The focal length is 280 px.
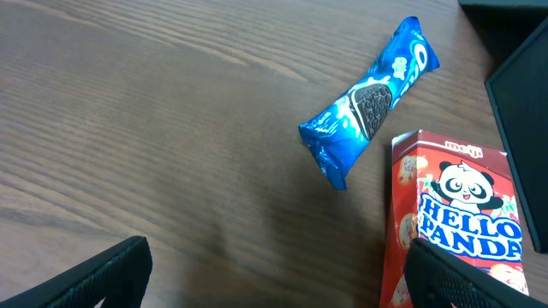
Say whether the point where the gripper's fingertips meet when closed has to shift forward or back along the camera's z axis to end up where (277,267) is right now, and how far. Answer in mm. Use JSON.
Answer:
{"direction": "forward", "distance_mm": 80}

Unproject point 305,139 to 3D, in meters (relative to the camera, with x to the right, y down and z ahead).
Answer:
(0.020, -0.010, 0.191)

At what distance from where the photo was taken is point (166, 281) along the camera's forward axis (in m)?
0.165

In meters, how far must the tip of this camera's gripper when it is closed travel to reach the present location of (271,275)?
0.087

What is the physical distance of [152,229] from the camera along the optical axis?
18.0cm

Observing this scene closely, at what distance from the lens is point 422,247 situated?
0.086m

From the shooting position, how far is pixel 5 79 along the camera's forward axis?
9.19 inches

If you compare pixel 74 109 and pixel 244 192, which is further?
pixel 74 109

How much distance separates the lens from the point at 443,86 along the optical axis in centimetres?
28.3

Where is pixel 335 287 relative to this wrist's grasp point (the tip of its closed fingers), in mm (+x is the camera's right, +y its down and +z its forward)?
(37, 49, 76)

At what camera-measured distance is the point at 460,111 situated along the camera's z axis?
0.266m

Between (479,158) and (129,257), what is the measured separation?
0.199m

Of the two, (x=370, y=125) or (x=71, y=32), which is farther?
(x=71, y=32)

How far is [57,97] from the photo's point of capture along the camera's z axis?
22.9 cm

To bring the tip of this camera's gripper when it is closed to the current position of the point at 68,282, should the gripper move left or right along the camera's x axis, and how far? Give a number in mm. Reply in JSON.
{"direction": "left", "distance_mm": 46}

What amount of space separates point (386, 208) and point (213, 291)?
132 mm

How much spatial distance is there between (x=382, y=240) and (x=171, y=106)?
19.5cm

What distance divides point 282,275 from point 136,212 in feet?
0.341

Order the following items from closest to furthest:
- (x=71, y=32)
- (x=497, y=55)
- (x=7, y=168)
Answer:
(x=7, y=168) < (x=71, y=32) < (x=497, y=55)

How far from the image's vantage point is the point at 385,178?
0.713 feet

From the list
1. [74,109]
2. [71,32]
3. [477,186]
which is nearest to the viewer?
[477,186]

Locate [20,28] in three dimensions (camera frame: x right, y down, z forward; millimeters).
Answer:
(-249, -123, 269)

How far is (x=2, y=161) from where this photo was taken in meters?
0.194

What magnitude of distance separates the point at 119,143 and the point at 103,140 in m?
0.013

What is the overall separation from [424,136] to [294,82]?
0.417 ft

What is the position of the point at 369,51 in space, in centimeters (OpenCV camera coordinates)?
(10.1, -11.2, 30.2)

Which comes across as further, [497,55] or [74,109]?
[497,55]
